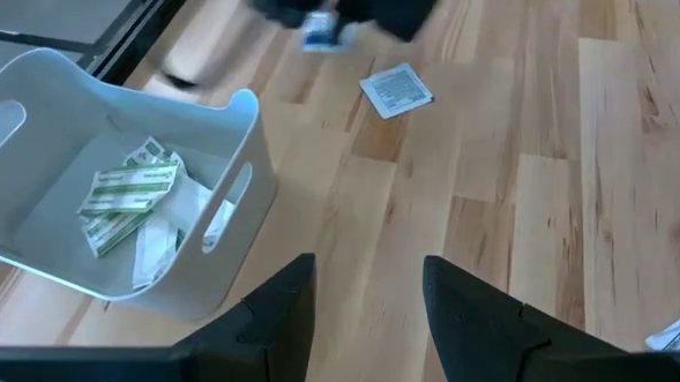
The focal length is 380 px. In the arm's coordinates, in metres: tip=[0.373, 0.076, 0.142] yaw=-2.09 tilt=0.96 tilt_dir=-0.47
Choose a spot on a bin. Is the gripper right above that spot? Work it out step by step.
Bin: at (58, 122)
Where the gripper would land: (377, 374)
Gap right in the picture ≈ -0.239 m
Gap up in the picture ≈ 0.177 m
Picture right, in the arm's axes = (cos(yaw), sin(yaw)) = (cos(-2.09), sin(-2.09)) = (-0.496, -0.868)
Picture up, in the arm's axes = (-sin(yaw), cos(yaw)) = (0.868, -0.496)
Move = gap right × picture right + gap up × picture up = -0.239 × (-0.496, -0.868) + 0.177 × (0.868, -0.496) = (0.272, 0.120) m
Target = tip + move = (0.373, 0.076) + (0.272, 0.120) = (0.645, 0.196) m
Distance to move = √(0.272² + 0.120²) = 0.297 m
Lined up (within 0.02 m)? 0.297 ≥ 0.02, so no
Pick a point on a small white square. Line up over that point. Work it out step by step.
Small white square: at (394, 88)
Where the gripper would land: (377, 374)
Gap right in the picture ≈ 0.028 m
Gap up in the picture ≈ 0.229 m
Picture right, in the arm's axes = (cos(yaw), sin(yaw)) = (cos(-2.09), sin(-2.09)) = (-0.496, -0.868)
Picture up, in the arm's axes = (-sin(yaw), cos(yaw)) = (0.868, -0.496)
Move = gap right × picture right + gap up × picture up = 0.028 × (-0.496, -0.868) + 0.229 × (0.868, -0.496) = (0.185, -0.138) m
Target = tip + move = (0.373, 0.076) + (0.185, -0.138) = (0.558, -0.062) m
Distance to move = √(0.185² + (-0.138)²) = 0.231 m
Lined up before the move (within 0.02 m)? 0.231 ≥ 0.02, so no
